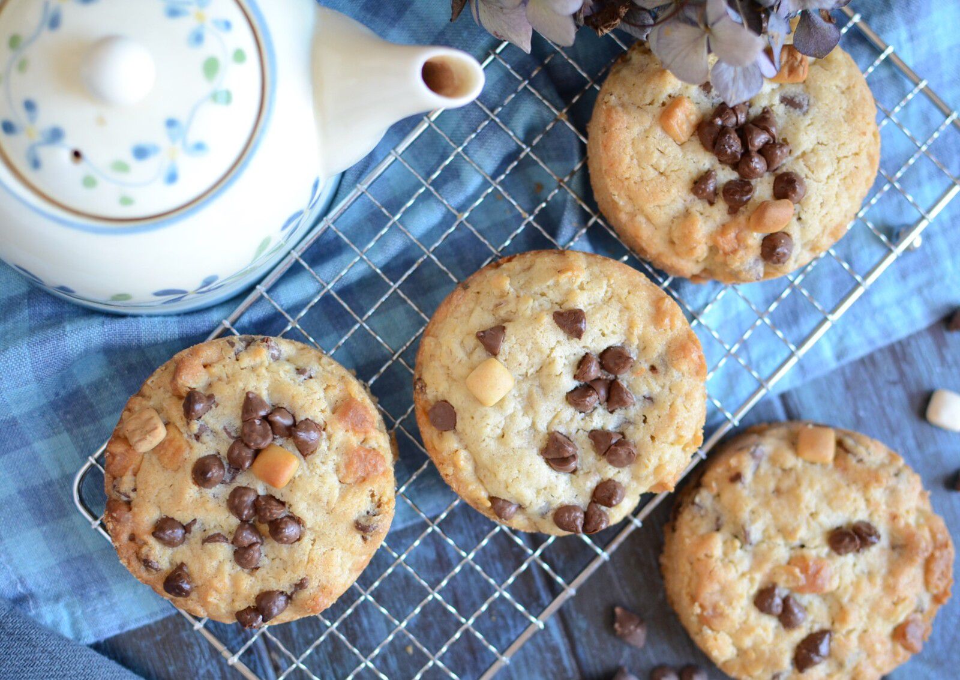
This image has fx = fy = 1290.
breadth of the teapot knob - 0.017 m
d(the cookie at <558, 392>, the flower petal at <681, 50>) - 0.115 m
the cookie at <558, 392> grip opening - 0.089 m
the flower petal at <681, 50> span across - 0.019 m
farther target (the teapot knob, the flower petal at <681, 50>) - The flower petal
